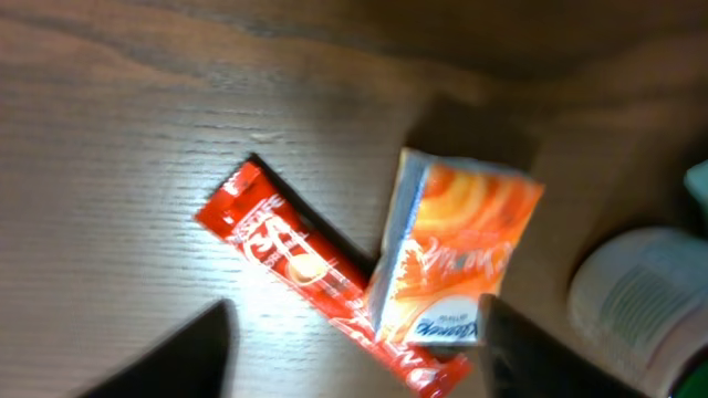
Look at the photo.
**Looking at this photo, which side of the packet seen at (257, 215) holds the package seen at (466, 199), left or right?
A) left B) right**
B)

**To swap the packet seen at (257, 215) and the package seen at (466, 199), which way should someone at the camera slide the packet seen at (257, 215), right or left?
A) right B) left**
A)

